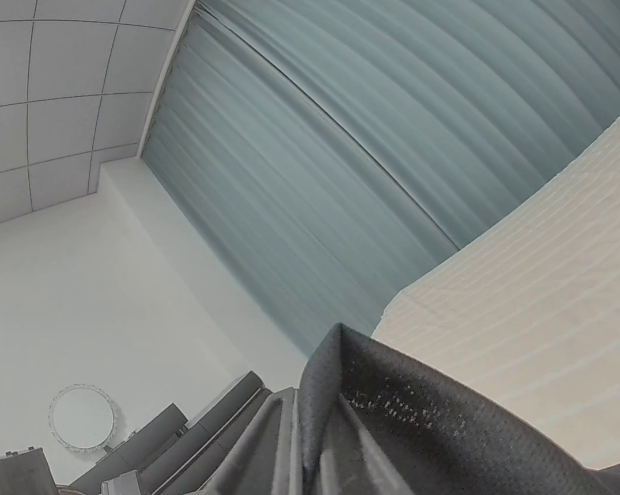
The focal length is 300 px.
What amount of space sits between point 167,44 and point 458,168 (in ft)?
7.81

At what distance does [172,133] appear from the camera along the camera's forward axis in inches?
96.78

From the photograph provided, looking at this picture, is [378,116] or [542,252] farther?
[378,116]

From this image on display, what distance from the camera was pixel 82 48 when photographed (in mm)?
1469

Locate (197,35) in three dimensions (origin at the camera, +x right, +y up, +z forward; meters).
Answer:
(-0.873, 1.663, 1.928)

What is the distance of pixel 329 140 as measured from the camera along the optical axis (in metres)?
1.76

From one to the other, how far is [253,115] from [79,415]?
2488mm

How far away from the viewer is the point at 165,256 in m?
2.40

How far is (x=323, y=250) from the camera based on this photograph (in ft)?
6.89

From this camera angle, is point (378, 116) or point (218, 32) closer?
point (378, 116)

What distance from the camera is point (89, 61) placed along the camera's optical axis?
1.59 meters

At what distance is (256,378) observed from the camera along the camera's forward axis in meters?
2.27

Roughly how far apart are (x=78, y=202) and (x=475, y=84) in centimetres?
343.7

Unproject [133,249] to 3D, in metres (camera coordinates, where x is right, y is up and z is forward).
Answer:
(-1.705, -0.029, 2.614)

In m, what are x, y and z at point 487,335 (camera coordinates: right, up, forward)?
(0.401, -0.199, 0.606)

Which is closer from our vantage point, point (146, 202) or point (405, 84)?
point (405, 84)

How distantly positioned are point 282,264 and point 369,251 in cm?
74.9

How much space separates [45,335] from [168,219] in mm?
1473

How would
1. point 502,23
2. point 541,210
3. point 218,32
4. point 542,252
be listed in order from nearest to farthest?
point 542,252, point 541,210, point 502,23, point 218,32

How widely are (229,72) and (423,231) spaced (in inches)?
67.81

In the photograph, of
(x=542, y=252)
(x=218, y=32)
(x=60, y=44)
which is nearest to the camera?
(x=542, y=252)

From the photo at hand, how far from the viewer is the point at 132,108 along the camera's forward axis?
2272 millimetres

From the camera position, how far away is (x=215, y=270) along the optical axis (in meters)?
2.62
